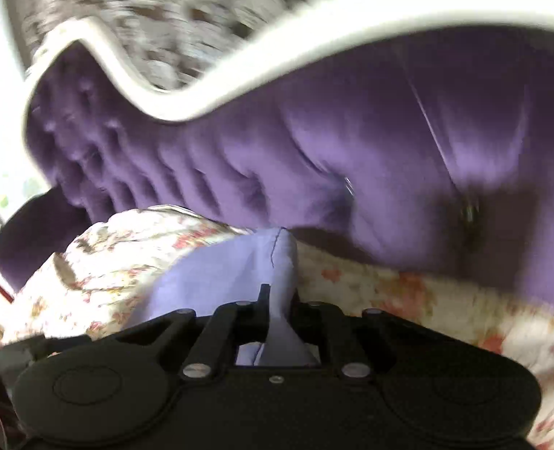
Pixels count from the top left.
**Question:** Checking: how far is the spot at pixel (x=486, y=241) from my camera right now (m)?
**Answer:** Depth: 0.115 m.

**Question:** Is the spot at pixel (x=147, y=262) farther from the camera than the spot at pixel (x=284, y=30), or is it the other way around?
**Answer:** I think the spot at pixel (x=147, y=262).

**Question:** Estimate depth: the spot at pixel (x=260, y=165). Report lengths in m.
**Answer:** Around 0.222 m.

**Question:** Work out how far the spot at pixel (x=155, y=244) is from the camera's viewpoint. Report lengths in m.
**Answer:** 0.311 m, roughly.

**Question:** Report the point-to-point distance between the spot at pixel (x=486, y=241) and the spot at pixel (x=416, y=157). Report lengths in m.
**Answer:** Straight line: 0.061 m.

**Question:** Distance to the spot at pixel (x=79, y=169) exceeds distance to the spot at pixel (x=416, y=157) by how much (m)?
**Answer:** by 0.373 m

